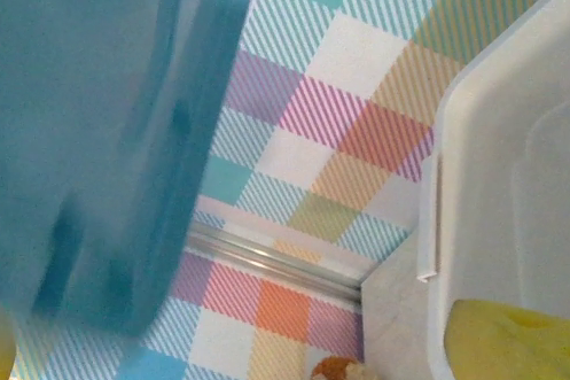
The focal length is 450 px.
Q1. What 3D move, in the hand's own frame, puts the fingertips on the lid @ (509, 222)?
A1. right 7.7 in, then down 4.1 in, then forward 7.4 in

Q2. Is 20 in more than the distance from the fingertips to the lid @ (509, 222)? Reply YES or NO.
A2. YES

